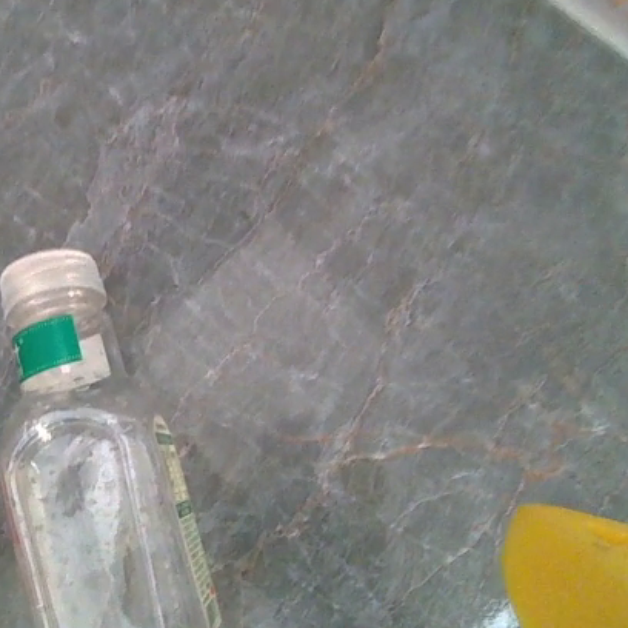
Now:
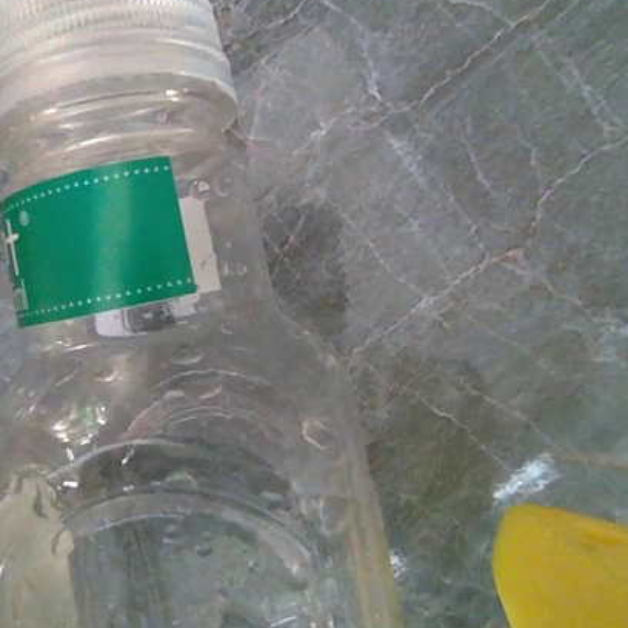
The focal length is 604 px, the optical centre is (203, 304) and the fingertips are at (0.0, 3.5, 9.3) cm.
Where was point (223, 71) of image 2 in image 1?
[96, 283]
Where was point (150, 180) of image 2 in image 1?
[65, 322]
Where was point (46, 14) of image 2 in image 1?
[28, 270]
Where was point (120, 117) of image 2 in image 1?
[56, 302]
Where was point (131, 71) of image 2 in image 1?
[59, 286]
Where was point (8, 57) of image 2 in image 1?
[15, 286]
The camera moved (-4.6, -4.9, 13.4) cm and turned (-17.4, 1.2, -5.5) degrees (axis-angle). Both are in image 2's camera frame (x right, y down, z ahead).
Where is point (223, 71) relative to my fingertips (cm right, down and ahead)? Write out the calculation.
Match in image 1: (96, 283)
Lens distortion: small
Without the rotation = (96, 283) rotated by (17.4, -1.2, 5.5) degrees = (88, 79)
Parallax in x = 88 − 223 = -135 px
Pixels from centre = 88 − 203 = -115 px
Depth = (focal length × move right − pixels from centre × move ahead) ÷ parallax = (604 × (-4.6) − (-115) × 13.4) ÷ (-135) = (-2778.4 − (-1541)) ÷ (-135) = -1237.4 ÷ (-135) = 9.2 cm
Right of the camera = (x − centre x) × depth ÷ focal length = (223 − 203) × 9.2 ÷ 604 = 0.3 cm
Down from the camera = (y − centre y) × depth ÷ focal length = (71 − 304) × 9.2 ÷ 604 = -3.5 cm
Offset = (right, down, depth) − fingertips = (0.3, -3.5, 9.2) − (0.0, 3.5, 9.3) = (0.3, -7.0, -0.1) cm
If I closed now, would that point be between the fingertips? no
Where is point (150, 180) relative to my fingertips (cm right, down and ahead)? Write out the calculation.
Match in image 1: (65, 322)
Lens distortion: small
Without the rotation = (65, 322) rotated by (17.4, -1.2, 5.5) degrees = (53, 119)
Parallax in x = 53 − 150 = -97 px
Pixels from centre = 53 − 203 = -150 px
Depth = (focal length × move right − pixels from centre × move ahead) ÷ parallax = (604 × (-4.6) − (-150) × 13.4) ÷ (-97) = (-2778.4 − (-2010)) ÷ (-97) = -768.4 ÷ (-97) = 7.9 cm
Right of the camera = (x − centre x) × depth ÷ focal length = (150 − 203) × 7.9 ÷ 604 = -0.7 cm
Down from the camera = (y − centre y) × depth ÷ focal length = (180 − 304) × 7.9 ÷ 604 = -1.6 cm
Offset = (right, down, depth) − fingertips = (-0.7, -1.6, 7.9) − (0.0, 3.5, 9.3) = (-0.7, -5.1, -1.4) cm
If I closed now, would that point be between the fingertips? no
